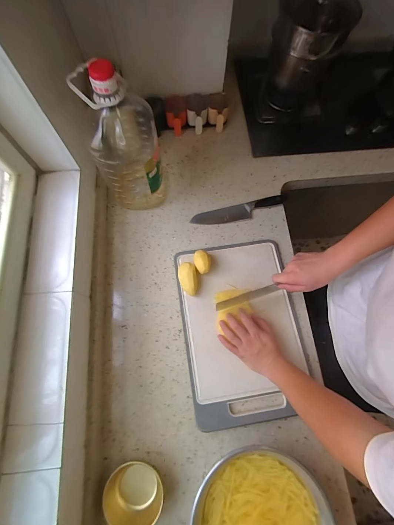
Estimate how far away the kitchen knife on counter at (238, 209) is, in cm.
70.4
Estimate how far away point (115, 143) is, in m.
0.51
